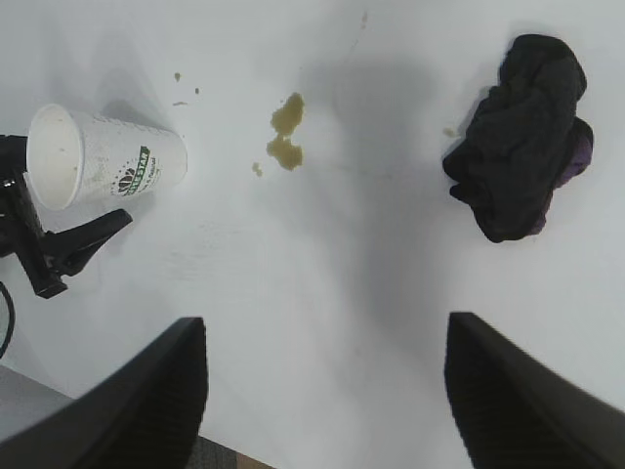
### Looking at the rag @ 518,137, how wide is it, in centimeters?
6.6

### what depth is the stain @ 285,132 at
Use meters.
0.413

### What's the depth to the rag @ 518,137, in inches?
10.7

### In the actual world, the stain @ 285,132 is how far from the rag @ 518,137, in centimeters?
19.8

